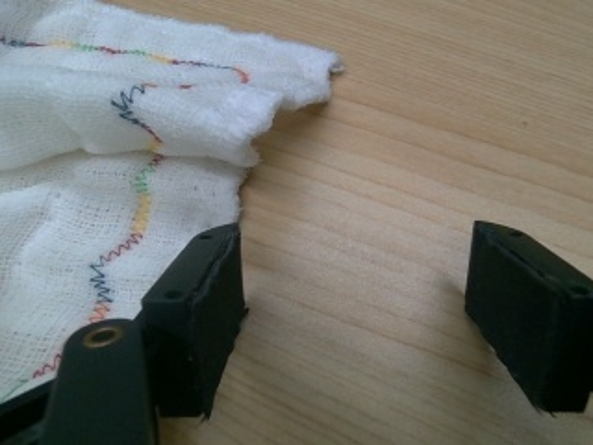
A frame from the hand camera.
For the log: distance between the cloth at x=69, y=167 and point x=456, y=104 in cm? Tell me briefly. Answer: Straight line: 13.4 centimeters.
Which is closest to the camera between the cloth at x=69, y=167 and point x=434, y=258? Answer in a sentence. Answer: I'd say point x=434, y=258.
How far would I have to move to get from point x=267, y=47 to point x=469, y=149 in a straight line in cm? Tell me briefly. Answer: About 8.9 centimeters.
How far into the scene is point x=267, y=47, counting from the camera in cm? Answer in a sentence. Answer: Point x=267, y=47 sits about 16.3 centimeters away.
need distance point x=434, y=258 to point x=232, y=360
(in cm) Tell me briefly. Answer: 6.1 centimeters
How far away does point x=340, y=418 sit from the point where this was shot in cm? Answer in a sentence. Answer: It's roughly 9.4 centimeters from the lens.
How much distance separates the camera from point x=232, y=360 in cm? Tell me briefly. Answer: Maybe 10.3 centimeters.
